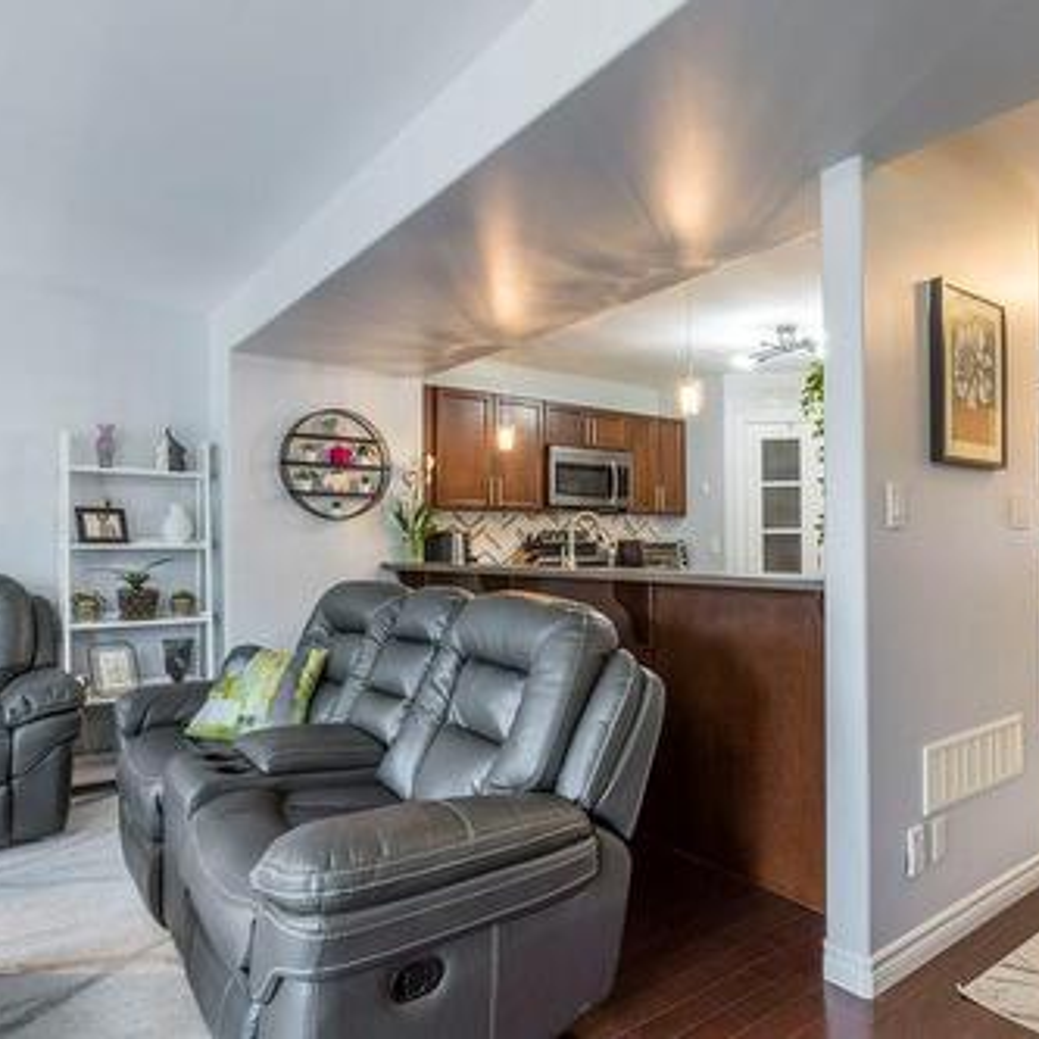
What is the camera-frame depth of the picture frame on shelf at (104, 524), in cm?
406.6
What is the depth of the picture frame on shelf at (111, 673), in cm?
401.2
